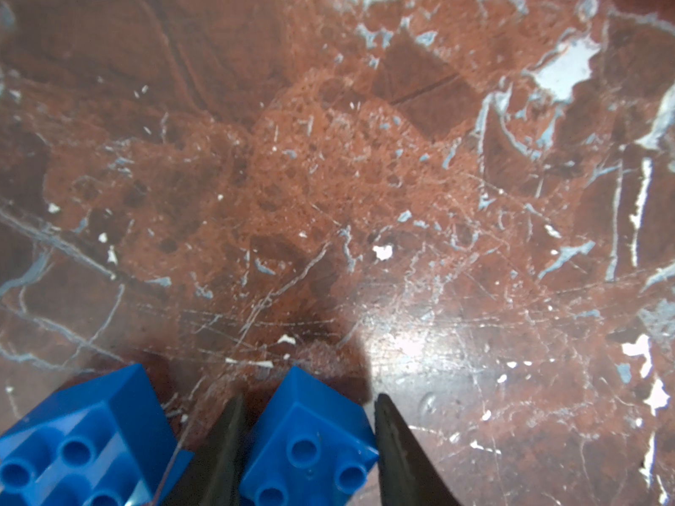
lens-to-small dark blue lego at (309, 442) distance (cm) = 8.0
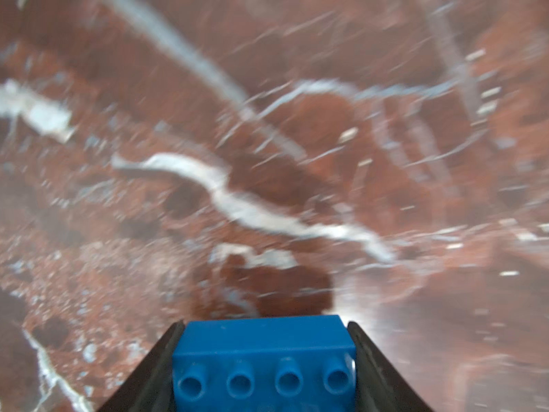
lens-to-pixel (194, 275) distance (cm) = 10.2
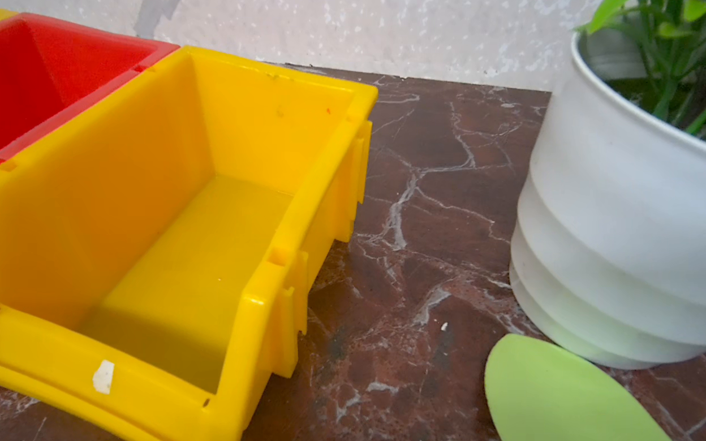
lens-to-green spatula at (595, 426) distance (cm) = 16.7
